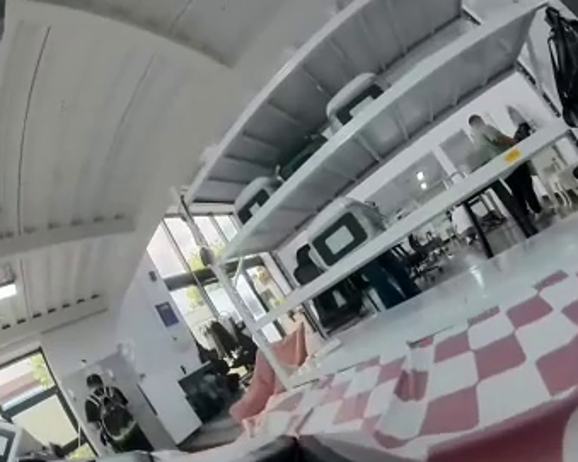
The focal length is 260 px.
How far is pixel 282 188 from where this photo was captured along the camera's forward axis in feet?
3.858

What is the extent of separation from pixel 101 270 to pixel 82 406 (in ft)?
6.083

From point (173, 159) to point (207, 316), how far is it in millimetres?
3596

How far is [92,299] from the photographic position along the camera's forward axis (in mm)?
3495

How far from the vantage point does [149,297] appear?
4.359 m

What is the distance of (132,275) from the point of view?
129.55 inches

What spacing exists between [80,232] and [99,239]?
0.914ft

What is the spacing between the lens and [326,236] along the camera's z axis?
1.165m

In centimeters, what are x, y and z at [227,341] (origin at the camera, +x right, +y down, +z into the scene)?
(-123.5, 211.4, 463.0)

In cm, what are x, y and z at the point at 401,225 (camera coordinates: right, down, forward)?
(40.5, -3.2, 90.5)

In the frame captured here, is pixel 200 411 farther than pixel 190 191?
Yes

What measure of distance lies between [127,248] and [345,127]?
314.2cm

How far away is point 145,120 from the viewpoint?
206.2 cm

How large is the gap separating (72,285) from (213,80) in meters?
3.130

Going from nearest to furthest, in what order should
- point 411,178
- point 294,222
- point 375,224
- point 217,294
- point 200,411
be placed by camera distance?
point 375,224 → point 294,222 → point 200,411 → point 217,294 → point 411,178

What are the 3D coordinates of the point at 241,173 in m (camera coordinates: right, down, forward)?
(-0.297, -0.369, 1.661)

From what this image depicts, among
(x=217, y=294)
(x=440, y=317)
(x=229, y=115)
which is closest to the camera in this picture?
(x=440, y=317)

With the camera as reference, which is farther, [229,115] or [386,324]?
[229,115]

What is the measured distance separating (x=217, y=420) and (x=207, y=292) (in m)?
2.876

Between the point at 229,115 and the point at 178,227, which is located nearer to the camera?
the point at 229,115

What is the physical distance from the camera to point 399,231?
2.986 feet

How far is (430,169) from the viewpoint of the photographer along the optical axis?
6.596 meters

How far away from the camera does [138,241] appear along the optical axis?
299.4 cm
